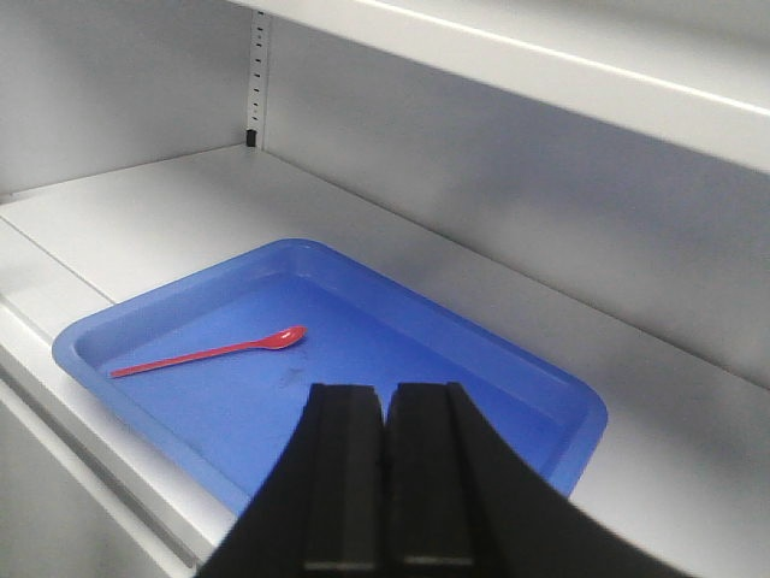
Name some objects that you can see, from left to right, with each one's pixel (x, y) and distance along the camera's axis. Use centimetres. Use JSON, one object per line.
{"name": "blue plastic tray", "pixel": [226, 422], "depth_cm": 39.8}
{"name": "red plastic spoon", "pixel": [289, 336], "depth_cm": 47.1}

